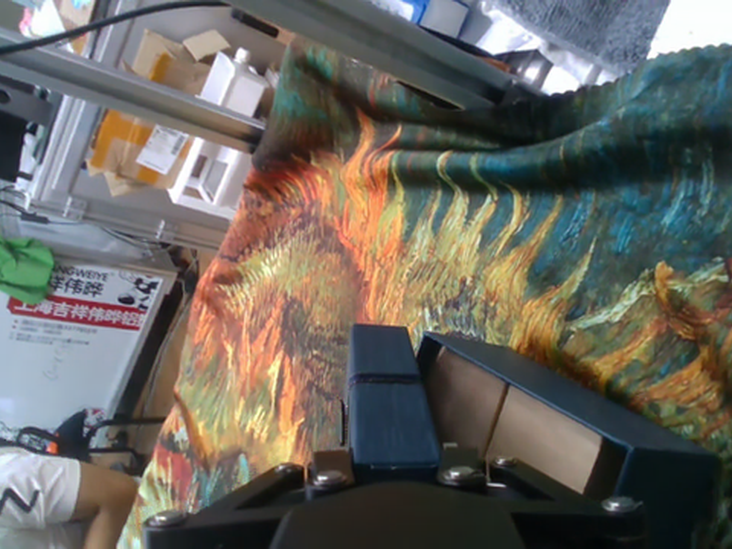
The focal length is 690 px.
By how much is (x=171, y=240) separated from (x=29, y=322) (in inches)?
44.31

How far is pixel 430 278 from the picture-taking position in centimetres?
51.3

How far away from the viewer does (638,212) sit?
1.241 feet

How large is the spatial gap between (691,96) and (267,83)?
1548 millimetres

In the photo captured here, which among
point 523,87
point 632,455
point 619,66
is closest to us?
point 632,455

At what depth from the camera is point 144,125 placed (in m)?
1.643

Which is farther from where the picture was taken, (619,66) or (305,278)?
(305,278)

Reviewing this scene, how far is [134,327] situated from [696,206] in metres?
3.076

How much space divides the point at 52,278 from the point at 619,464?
2968 millimetres

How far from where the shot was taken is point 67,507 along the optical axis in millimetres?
1517

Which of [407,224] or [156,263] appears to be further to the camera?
[156,263]

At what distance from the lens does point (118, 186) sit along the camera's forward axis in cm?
181.7

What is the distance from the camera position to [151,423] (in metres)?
3.268

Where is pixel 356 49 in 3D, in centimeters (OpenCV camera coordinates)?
(-0.5, -12.5, 38.2)

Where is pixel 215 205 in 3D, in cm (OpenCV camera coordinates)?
(-39.1, -18.1, 182.5)

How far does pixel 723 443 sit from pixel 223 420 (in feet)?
1.734

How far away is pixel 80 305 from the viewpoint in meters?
3.007

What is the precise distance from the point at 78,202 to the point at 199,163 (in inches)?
16.88

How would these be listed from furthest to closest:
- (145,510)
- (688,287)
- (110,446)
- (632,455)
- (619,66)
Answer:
(110,446) → (145,510) → (619,66) → (688,287) → (632,455)

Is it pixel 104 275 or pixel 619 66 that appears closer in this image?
pixel 619 66

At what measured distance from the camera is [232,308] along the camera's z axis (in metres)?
0.769

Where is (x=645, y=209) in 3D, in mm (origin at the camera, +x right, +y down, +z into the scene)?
(156, -36, 375)

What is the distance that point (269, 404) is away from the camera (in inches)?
26.21
